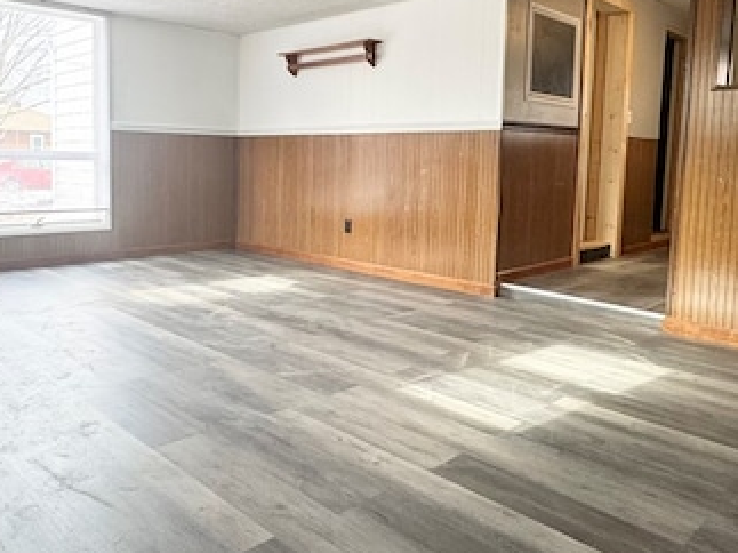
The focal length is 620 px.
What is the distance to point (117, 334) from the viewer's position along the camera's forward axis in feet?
11.6

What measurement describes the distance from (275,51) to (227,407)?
194 inches

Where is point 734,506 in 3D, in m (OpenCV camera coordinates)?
(1.11, 0.69, 2.12)

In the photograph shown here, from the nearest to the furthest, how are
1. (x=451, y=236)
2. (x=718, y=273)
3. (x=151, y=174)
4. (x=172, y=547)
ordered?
(x=172, y=547) → (x=718, y=273) → (x=451, y=236) → (x=151, y=174)

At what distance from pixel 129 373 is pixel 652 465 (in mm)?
2204

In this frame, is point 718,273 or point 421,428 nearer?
point 421,428

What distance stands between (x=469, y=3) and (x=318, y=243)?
269 cm

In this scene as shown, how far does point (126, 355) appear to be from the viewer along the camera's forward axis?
3.17 metres

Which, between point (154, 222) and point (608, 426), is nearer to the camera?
point (608, 426)

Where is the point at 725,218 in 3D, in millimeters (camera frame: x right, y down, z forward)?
(2105, -372, 3925)

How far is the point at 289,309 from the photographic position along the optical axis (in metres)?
4.32

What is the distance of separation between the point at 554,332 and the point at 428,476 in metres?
2.15

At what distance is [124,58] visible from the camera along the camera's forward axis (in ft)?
19.4

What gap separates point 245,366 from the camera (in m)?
3.10

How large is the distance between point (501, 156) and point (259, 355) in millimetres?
2696

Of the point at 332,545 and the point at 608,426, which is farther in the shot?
the point at 608,426

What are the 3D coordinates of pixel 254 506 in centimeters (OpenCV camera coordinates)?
(-35, 68, 192)

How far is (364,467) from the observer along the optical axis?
2.19 meters

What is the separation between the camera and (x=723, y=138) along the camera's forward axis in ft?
12.7

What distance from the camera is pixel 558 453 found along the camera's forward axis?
239 cm

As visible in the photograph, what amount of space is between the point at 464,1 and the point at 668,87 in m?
3.49

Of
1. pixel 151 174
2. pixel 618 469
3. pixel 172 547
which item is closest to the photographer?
pixel 172 547

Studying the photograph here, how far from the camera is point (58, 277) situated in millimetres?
5096
